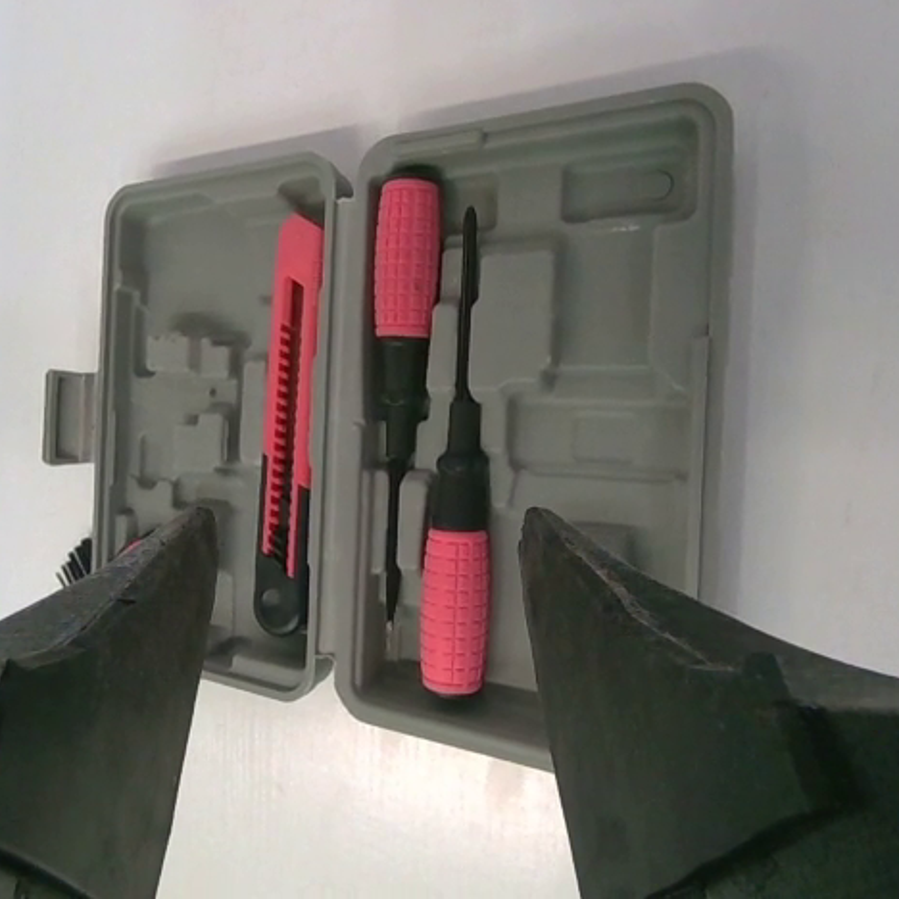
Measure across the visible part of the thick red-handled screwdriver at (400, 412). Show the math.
Real size ≈ 16.1 cm
Endpoints: (391, 642), (411, 172)
Apparent size = √((411 − 391)² + (642 − 172)²) = 470 px
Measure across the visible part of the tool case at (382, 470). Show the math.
Real size ≈ 19.9 cm
Endpoints: (374, 723), (393, 138)
Apparent size = √((393 − 374)² + (723 − 138)²) = 585 px
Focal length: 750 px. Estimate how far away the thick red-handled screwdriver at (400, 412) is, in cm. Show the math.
Distance from the camera = focal length × real size / apparent size = 750 × 16.1 / 470 = 25.7 cm
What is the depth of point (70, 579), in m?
0.366
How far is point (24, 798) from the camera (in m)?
0.066
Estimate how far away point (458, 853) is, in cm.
26.2
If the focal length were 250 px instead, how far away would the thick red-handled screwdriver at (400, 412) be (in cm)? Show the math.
Distance from the camera = focal length × real size / apparent size = 250 × 16.1 / 470 = 8.6 cm
